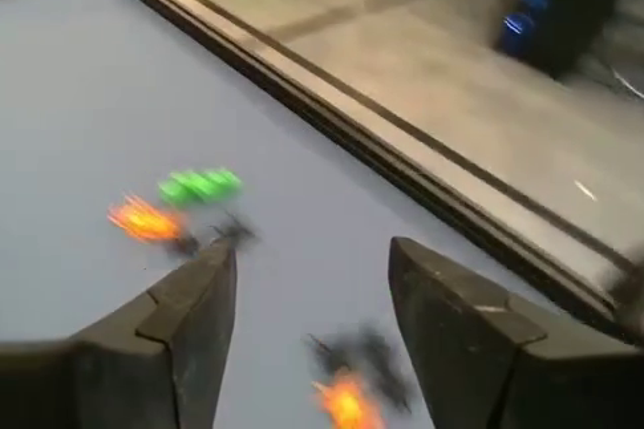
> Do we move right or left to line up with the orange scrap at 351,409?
Right
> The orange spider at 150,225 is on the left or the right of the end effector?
Left
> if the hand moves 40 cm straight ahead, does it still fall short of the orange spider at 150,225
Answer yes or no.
No
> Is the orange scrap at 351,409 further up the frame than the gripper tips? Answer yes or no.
No
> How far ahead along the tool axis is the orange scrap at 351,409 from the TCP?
3.1 in
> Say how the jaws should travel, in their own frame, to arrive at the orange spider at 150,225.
3.8 in to the left, then 2.9 in down, then 7.0 in forward
